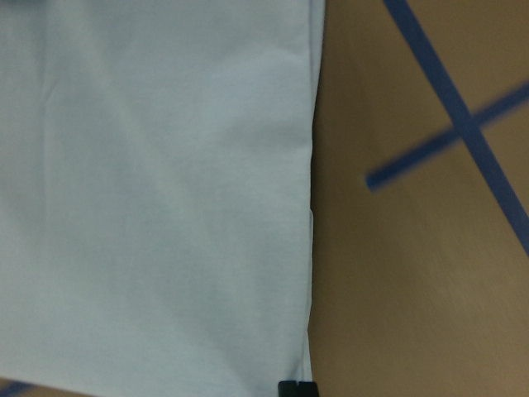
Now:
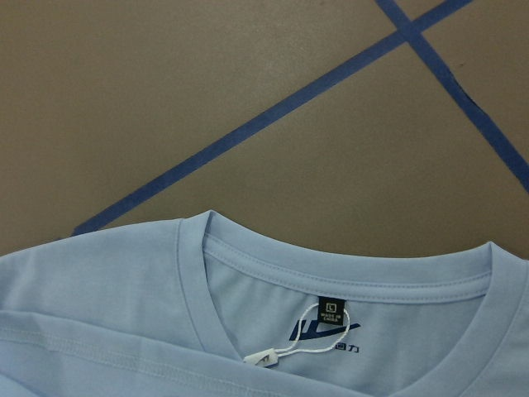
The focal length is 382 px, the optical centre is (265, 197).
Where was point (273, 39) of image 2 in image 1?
out of view
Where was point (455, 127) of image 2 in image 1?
out of view
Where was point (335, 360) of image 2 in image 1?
out of view
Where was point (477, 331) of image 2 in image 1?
out of view
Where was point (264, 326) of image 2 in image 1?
out of view
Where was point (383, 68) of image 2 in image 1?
out of view
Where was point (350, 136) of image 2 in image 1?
out of view
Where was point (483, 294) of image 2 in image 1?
out of view
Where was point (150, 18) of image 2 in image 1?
out of view
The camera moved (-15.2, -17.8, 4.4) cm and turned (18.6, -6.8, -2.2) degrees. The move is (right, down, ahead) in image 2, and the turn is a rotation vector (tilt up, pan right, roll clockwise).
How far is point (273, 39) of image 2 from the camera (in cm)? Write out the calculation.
In image 1: out of view, so can't triangulate
Depth ≈ 26.2 cm
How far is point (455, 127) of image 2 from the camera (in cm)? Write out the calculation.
In image 1: out of view, so can't triangulate
Depth ≈ 22.8 cm
